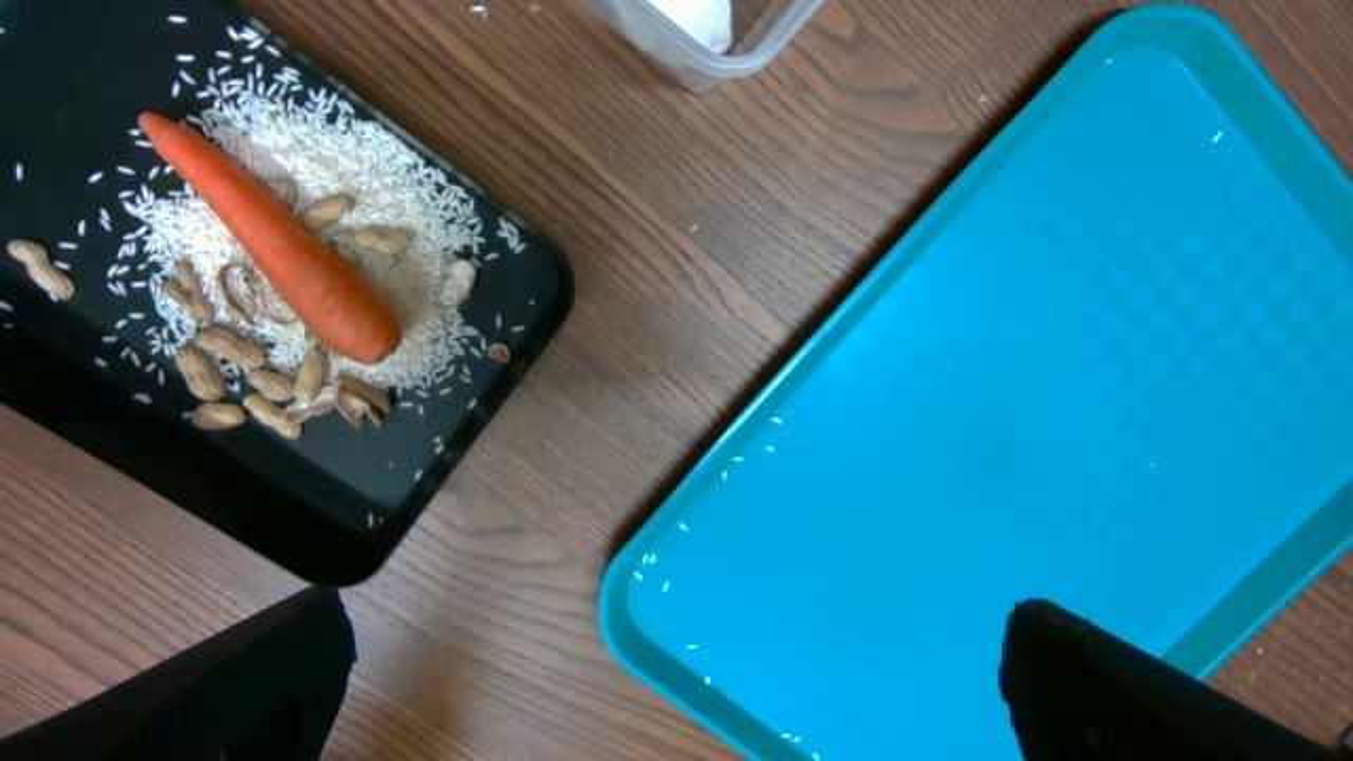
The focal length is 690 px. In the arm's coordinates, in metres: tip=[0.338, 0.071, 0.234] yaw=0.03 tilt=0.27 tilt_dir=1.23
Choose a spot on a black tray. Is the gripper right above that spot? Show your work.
Black tray: pixel (451, 453)
Going straight down, the gripper lands at: (626, 353)
Error right in the image: about -0.083 m
Error up in the image: about -0.048 m
Image right, in the arm's axes = (cos(yaw), sin(yaw)) = (cos(0.03), sin(0.03)) = (1.000, 0.030)
Image up, in the arm's axes = (-sin(yaw), cos(yaw)) = (-0.030, 1.000)
Move = error right * image right + error up * image up = -0.083 * (1.000, 0.030) + (-0.048) * (-0.030, 1.000) = (-0.082, -0.050) m
New position = tip + move = (0.338, 0.071) + (-0.082, -0.050) = (0.256, 0.021) m
Distance to move = sqrt((-0.082)^2 + (-0.050)^2) = 0.096 m
Lined up (within 0.02 m)? 0.096 >= 0.02, so no
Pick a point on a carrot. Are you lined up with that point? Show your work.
Carrot: pixel (269, 239)
Going straight down, the gripper lands at: (626, 353)
Error right in the image: about -0.146 m
Error up in the image: about 0.051 m
Image right, in the arm's axes = (cos(yaw), sin(yaw)) = (cos(0.03), sin(0.03)) = (1.000, 0.030)
Image up, in the arm's axes = (-sin(yaw), cos(yaw)) = (-0.030, 1.000)
Move = error right * image right + error up * image up = -0.146 * (1.000, 0.030) + 0.051 * (-0.030, 1.000) = (-0.148, 0.047) m
New position = tip + move = (0.338, 0.071) + (-0.148, 0.047) = (0.190, 0.118) m
Distance to move = sqrt((-0.148)^2 + 0.047^2) = 0.155 m
Lined up (within 0.02 m)? 0.155 >= 0.02, so no
